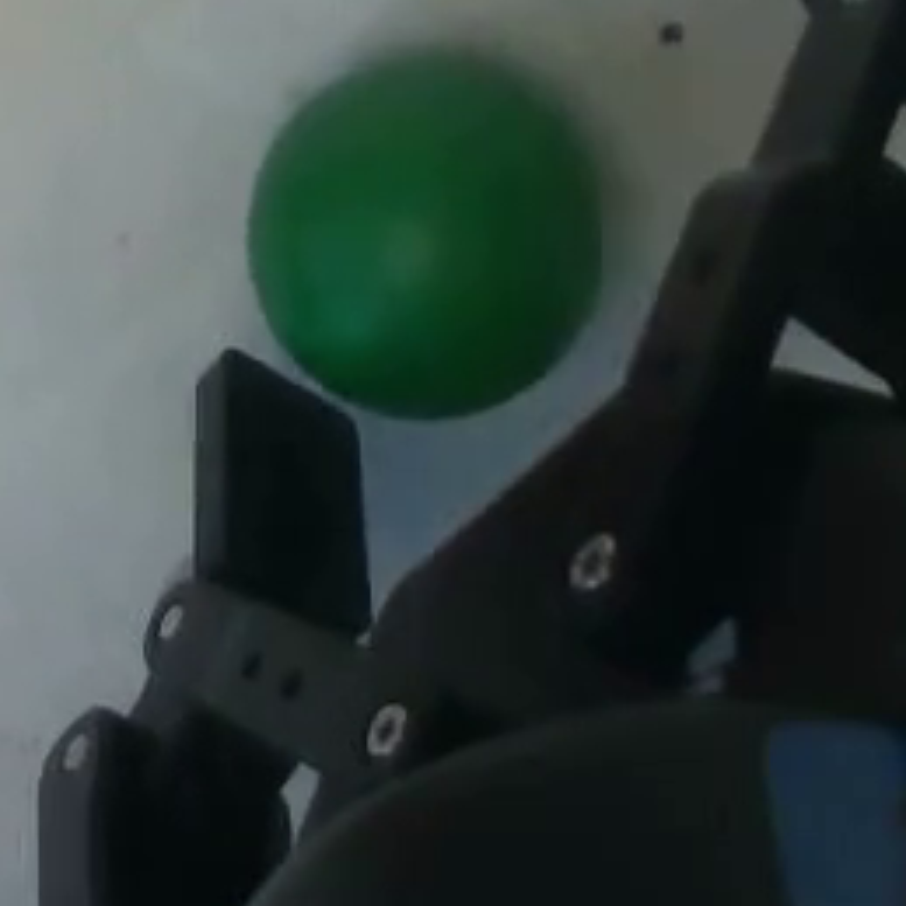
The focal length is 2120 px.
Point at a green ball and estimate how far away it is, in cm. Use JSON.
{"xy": [425, 211], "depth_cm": 23.6}
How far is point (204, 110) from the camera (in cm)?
27.5
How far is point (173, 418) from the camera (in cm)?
30.9
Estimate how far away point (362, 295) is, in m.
0.240
